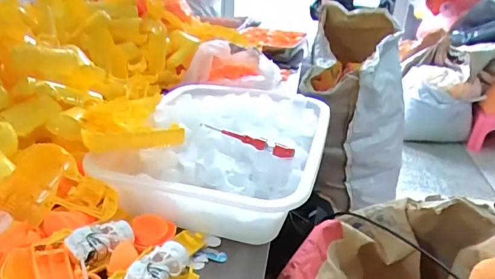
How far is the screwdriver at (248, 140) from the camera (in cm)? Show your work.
Edges: (200, 124), (294, 155)
Physical span across the line of sight ~ 14.5 cm
Span in pixels = sqrt((294 - 200)**2 + (155 - 124)**2) = 99 px
Focal length ~ 410 px
Depth = focal length * physical span / span in pixels = 410 * 14.5 / 99 = 60.1 cm
